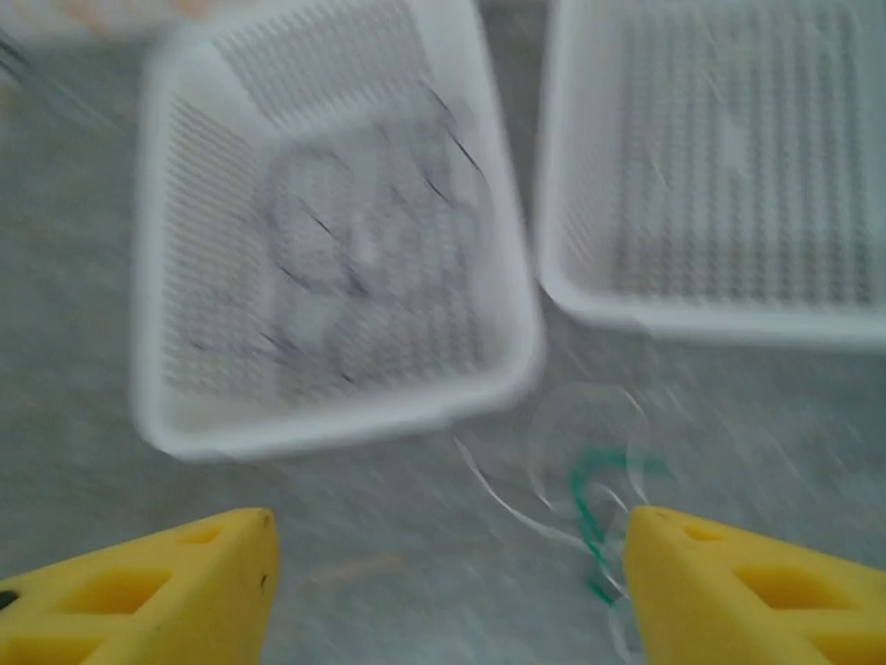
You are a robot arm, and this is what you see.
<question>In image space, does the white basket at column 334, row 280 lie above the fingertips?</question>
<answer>yes</answer>
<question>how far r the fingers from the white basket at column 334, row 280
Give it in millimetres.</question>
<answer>386</answer>
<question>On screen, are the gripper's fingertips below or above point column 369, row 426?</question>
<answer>below</answer>
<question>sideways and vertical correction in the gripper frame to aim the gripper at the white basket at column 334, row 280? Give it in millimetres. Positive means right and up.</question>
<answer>-97, -92</answer>
